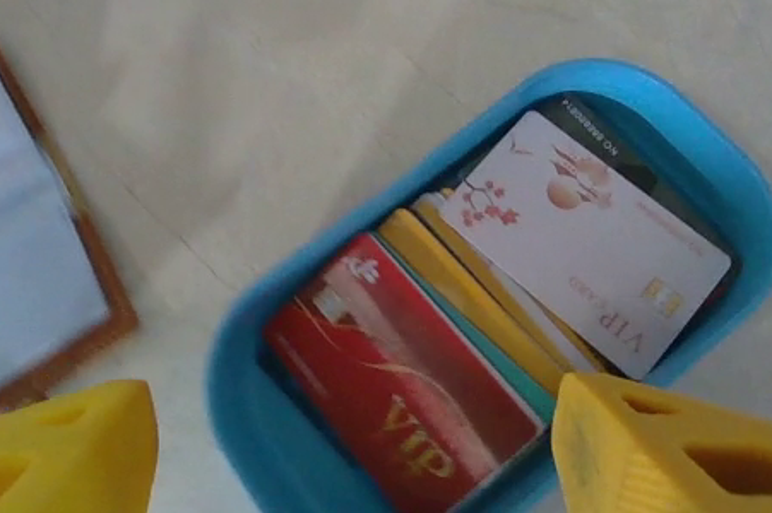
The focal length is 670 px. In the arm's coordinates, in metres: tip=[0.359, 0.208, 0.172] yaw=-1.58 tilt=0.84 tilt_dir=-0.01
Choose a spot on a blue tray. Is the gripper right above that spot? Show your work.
Blue tray: at (322, 507)
Going straight down, the gripper lands at: (352, 424)
Error right in the picture ≈ -0.011 m
Error up in the picture ≈ -0.026 m
Picture right, in the arm's axes = (cos(yaw), sin(yaw)) = (cos(-1.58), sin(-1.58)) = (-0.009, -1.000)
Picture up, in the arm's axes = (-sin(yaw), cos(yaw)) = (1.000, -0.009)
Move = error right · picture right + error up · picture up = -0.011 · (-0.009, -1.000) + (-0.026) · (1.000, -0.009) = (-0.026, 0.011) m
Target = tip + move = (0.359, 0.208) + (-0.026, 0.011) = (0.333, 0.219) m
Length of the move = √((-0.026)² + 0.011²) = 0.028 m
Lined up (within 0.02 m)? 0.028 ≥ 0.02, so no
